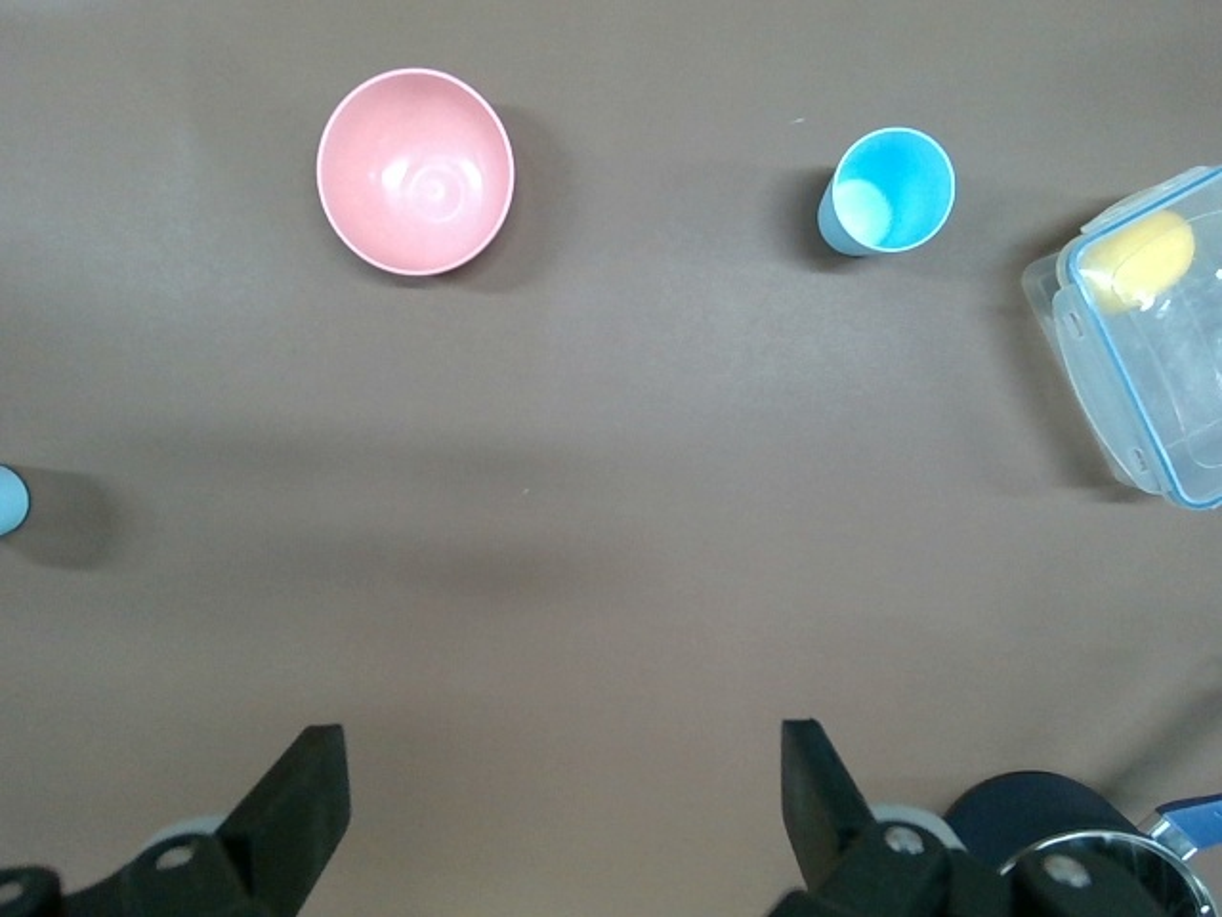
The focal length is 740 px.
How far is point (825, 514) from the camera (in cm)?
56.1
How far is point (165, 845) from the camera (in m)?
0.104
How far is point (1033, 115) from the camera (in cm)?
52.0
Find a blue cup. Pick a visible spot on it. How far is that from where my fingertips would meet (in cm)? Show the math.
Where the fingertips would meet: pixel (567, 730), depth ≈ 16.4 cm
Blue cup: pixel (888, 199), depth ≈ 52.4 cm
Ahead = object depth − fingertip depth = 52.4 − 16.4 = 36.0 cm
Right of the fingertips ≈ 20.6 cm
Down from the fingertips ≈ -24.7 cm
Total distance = √(ahead² + right² + down²) = √(36.0² + 20.6² + (-24.7)²) = 48.3 cm
